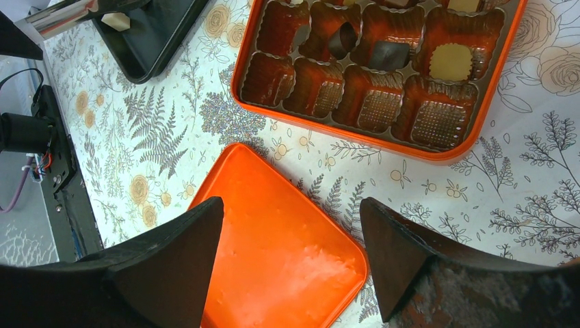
If air were blown at the orange tin at (x=405, y=112) from the photo's middle outward, which way would the orange tin at (x=405, y=112) be pushed, right or left?
right
Was the camera aimed too far right to have the orange tin at (x=405, y=112) centred?
no
